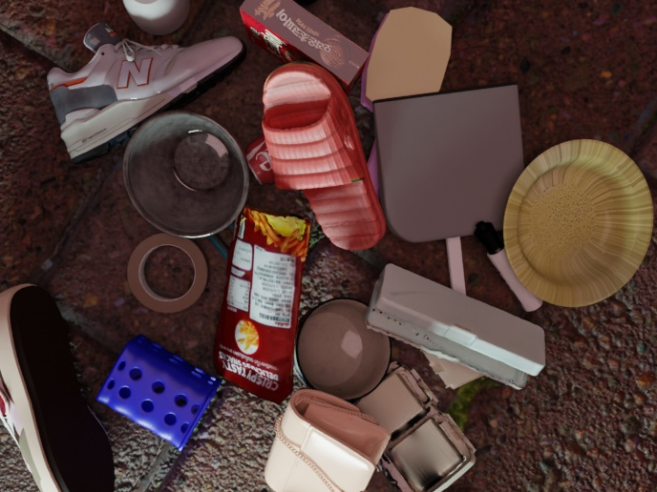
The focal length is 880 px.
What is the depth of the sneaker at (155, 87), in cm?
98.9
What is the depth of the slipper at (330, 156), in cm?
93.5
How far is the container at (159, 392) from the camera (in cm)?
100.8
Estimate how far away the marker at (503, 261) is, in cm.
98.4
